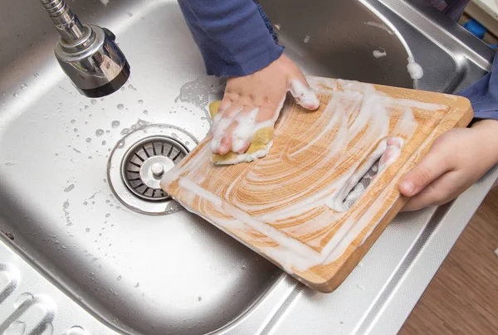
Which of the drain strainer at x=147, y=167 and the sponge at x=253, y=148 is the camera farther from?
Answer:
The drain strainer.
The drain strainer at x=147, y=167: how wide?
Answer:
11.2 centimetres.
